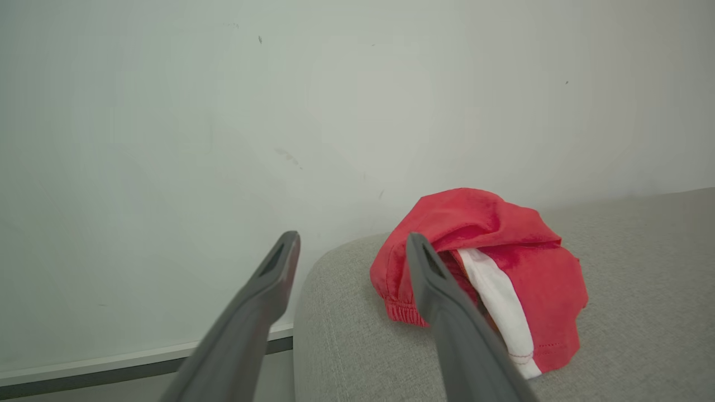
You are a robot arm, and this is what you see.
Give the depth of the seat at (642, 279) relative to the camera. In mm, please. A rough figure will do.
Answer: 255 millimetres
Depth of pixel (366, 380) from the viewer (mm)? A rough figure will do.
Answer: 206 millimetres
Tell me how far it is between the seat at (642, 279) and pixel (117, 290). In mm, please. A rough figure will do.
Answer: 727 millimetres
Which one is closer up, pixel (117, 290) or pixel (385, 330)?
Answer: pixel (385, 330)
If I'm looking through this camera, how far away is pixel (404, 293) (mm)? A rough figure will do.
Answer: 212 millimetres
how far apart pixel (288, 83) and pixel (404, 293)
In mm, please. A rough figure will do.
Answer: 340 millimetres
Who's farther from the camera here, pixel (256, 339) or pixel (384, 39)?
Answer: pixel (384, 39)
Roughly how far is pixel (385, 330) from pixel (366, 380) in the actual scene (mm)? A rough figure will do.
Answer: 44 millimetres
